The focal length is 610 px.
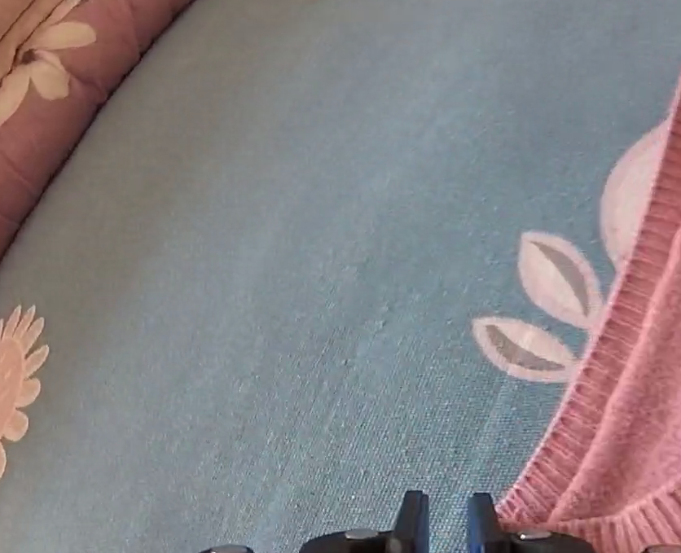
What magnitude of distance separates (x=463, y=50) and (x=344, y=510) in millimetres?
218

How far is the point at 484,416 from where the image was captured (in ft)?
0.60

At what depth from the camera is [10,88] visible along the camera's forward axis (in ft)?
1.56

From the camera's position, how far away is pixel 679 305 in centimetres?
15.9

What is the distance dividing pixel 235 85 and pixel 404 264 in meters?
0.22

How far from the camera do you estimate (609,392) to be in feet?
0.53

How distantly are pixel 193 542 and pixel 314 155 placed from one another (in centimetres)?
18.4

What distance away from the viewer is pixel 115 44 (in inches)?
19.91

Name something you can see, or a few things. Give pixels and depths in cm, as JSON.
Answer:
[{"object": "bed", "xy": [260, 237], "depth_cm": 28.5}]

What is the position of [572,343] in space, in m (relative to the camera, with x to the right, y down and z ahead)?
(0.072, 0.020, 0.179)

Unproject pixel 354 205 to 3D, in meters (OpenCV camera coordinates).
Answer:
(0.006, -0.030, 0.261)

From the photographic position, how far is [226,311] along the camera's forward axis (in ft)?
0.89

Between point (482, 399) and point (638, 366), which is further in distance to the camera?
point (482, 399)

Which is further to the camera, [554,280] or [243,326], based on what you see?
[243,326]

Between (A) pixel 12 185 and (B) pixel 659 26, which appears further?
(A) pixel 12 185

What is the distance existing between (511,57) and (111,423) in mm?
256

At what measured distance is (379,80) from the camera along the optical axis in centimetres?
30.2

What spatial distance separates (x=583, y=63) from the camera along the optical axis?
238 millimetres
